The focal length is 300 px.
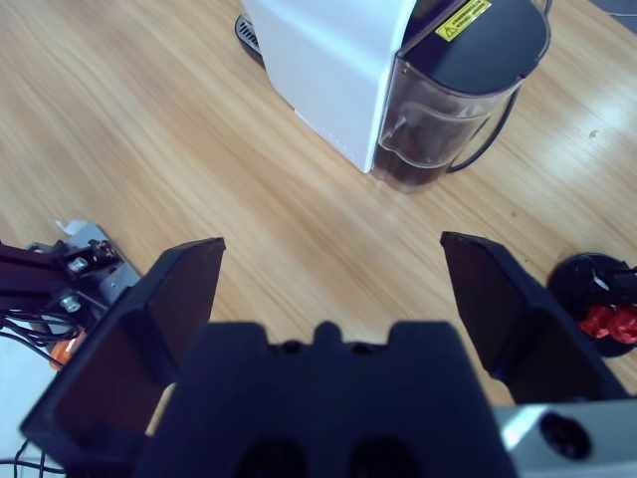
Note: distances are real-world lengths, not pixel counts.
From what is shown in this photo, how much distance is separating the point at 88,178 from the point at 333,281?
33.6 centimetres

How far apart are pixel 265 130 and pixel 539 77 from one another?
14.13 inches

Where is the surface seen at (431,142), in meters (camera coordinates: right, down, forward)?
(0.086, -0.090, 0.242)

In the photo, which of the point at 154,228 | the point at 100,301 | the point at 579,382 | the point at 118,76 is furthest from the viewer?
the point at 118,76

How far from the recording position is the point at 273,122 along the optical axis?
1.231ft

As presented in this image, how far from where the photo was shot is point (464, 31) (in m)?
0.193

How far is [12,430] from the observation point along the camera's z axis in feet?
1.027

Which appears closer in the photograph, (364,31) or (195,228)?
(364,31)

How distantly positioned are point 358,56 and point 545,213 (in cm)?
27.9

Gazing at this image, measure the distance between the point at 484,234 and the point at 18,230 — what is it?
22.35 inches

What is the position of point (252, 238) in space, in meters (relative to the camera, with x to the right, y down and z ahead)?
(-0.087, -0.017, 0.346)

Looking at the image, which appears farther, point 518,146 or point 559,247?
point 518,146

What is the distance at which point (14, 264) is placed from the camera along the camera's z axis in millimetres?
248

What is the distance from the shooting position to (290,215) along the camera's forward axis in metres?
0.350

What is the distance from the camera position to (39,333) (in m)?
0.287

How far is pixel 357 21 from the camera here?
0.633 feet

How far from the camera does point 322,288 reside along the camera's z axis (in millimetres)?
332
